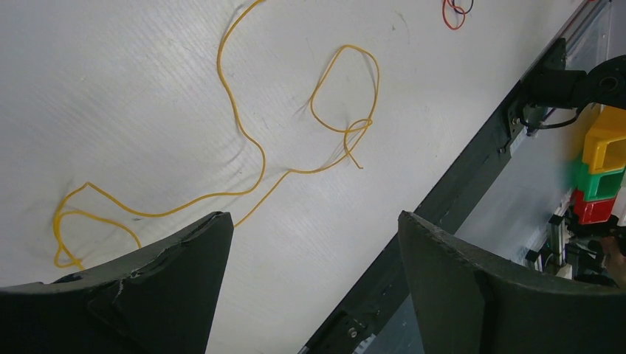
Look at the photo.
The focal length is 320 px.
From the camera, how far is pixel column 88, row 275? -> approximately 0.075m
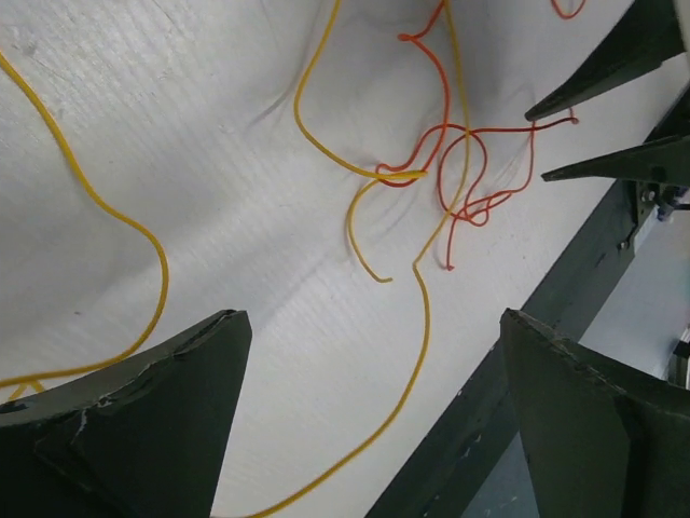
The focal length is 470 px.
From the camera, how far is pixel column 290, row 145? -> approximately 0.203m
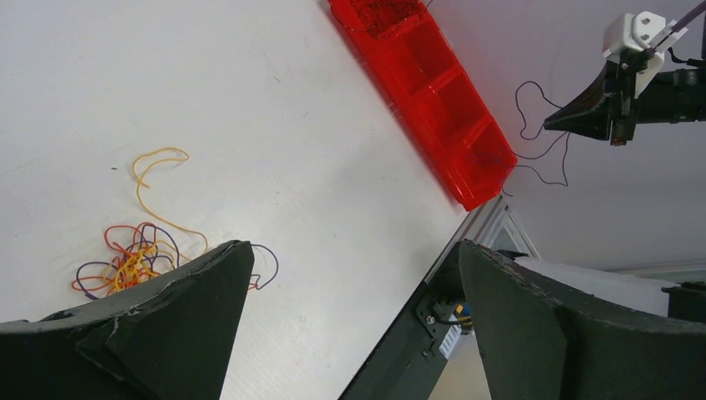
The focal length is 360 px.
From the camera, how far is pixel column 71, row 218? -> approximately 0.369m
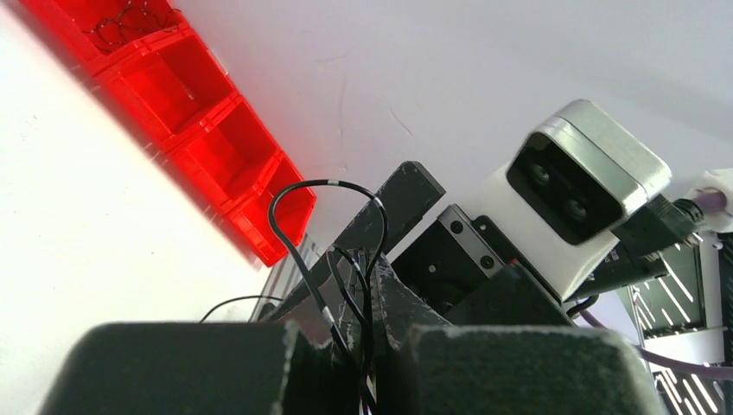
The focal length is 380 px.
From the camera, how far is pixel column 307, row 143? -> approximately 0.691m
